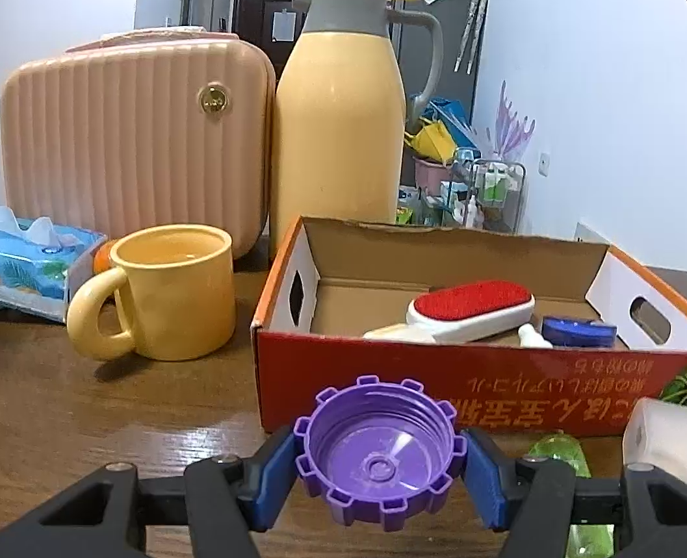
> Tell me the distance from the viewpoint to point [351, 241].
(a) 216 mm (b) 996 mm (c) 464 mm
(c)
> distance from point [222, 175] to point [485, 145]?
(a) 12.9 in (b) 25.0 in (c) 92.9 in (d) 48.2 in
(c)
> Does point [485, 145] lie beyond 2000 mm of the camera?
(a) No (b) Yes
(b)
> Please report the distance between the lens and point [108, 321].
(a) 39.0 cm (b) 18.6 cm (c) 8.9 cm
(a)
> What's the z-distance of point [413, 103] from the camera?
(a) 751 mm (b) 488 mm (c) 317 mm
(b)
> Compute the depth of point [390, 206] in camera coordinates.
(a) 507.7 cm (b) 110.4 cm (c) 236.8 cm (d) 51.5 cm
(d)
